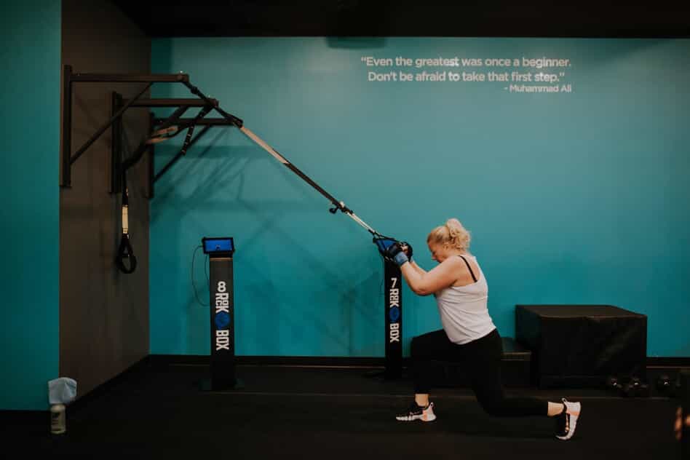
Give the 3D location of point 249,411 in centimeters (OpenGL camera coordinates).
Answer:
(-64, -122, -354)

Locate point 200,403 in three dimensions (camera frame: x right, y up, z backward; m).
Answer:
(-1.02, -1.22, -3.70)

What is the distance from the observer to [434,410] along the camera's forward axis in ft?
11.7

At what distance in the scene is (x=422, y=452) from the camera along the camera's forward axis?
2895mm

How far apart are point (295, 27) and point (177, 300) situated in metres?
2.65

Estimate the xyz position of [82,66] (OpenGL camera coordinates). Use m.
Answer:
(-1.80, 1.12, -3.61)

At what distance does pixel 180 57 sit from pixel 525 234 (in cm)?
347

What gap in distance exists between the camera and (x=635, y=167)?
4633 mm

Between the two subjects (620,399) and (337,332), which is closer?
(620,399)

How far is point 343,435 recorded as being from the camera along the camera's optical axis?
10.3 ft

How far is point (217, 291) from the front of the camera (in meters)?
3.94

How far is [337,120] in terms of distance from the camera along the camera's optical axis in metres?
4.69

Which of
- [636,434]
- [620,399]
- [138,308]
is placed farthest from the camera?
[138,308]

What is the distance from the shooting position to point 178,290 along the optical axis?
15.5 ft

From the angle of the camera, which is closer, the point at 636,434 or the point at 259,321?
the point at 636,434

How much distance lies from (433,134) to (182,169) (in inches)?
89.4

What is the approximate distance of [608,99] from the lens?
464 cm

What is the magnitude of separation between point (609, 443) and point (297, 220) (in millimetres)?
2887

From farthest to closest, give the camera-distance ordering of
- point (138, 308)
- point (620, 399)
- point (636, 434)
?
point (138, 308)
point (620, 399)
point (636, 434)

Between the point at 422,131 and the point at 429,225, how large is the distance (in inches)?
33.2

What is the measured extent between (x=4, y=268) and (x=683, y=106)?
18.0ft

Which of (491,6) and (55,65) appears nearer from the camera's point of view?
(55,65)

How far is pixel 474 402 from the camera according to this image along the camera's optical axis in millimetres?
3744
